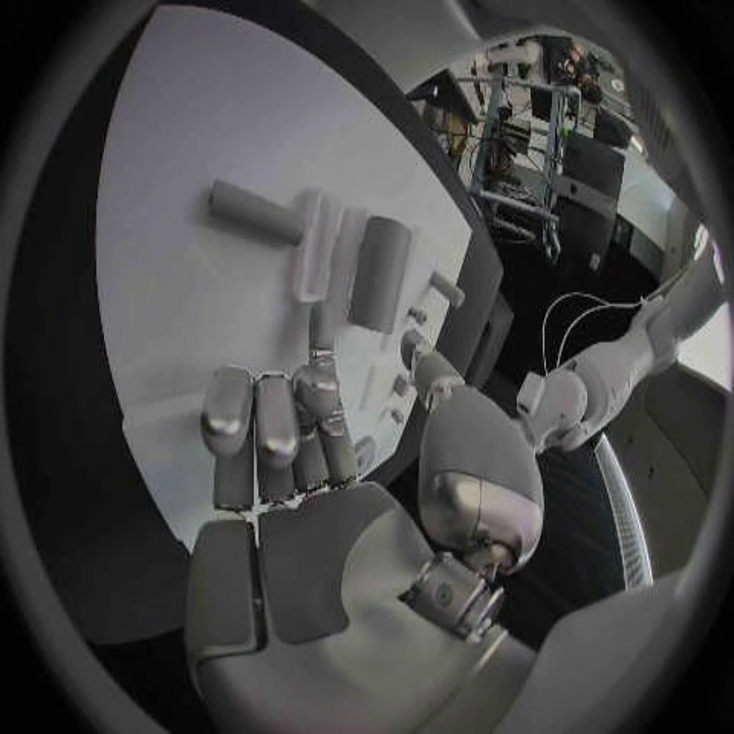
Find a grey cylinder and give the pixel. column 378, row 274
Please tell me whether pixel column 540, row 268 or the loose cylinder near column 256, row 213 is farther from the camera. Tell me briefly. Pixel column 540, row 268 is further.
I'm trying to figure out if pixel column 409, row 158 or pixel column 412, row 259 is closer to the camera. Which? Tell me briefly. Pixel column 409, row 158 is closer.
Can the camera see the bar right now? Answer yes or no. yes
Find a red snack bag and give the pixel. I'd need a view that shows the red snack bag, and this one doesn't.
